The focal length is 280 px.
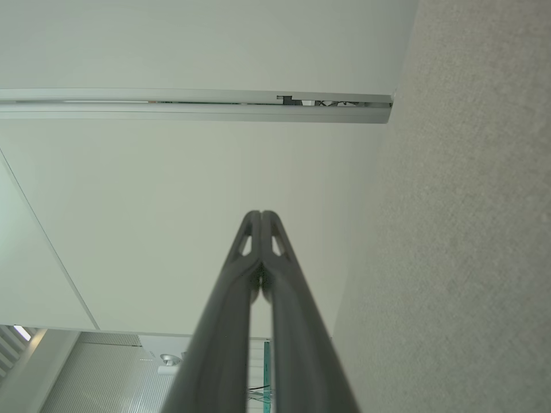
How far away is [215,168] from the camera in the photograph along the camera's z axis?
0.76 m

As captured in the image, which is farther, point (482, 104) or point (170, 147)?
point (170, 147)

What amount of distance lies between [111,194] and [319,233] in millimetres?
646

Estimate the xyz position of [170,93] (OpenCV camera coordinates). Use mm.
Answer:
(-245, -266, 641)

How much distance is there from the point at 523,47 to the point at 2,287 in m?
1.71

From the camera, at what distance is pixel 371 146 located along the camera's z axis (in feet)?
2.30

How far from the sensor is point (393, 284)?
322 millimetres

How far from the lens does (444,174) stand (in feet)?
0.77

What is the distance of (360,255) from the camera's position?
0.46 meters

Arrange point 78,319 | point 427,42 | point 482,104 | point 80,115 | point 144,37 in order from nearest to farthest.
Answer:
point 482,104 < point 427,42 < point 144,37 < point 80,115 < point 78,319

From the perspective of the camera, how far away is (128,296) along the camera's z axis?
110.6 centimetres

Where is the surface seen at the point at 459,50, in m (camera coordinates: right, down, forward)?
(0.144, -0.123, 0.218)

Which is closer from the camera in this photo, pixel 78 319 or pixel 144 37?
pixel 144 37

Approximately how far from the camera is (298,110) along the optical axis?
0.66 metres

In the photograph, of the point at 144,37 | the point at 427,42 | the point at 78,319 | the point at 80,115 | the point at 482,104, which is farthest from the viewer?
the point at 78,319

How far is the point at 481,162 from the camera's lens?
192mm

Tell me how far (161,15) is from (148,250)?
709mm

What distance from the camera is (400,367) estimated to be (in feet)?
0.99

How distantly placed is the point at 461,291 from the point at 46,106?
0.92 m

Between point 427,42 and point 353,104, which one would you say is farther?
point 353,104

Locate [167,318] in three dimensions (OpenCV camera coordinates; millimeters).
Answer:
(-459, 477, 1175)

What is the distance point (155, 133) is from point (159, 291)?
0.65 m

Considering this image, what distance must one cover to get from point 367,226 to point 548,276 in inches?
11.18
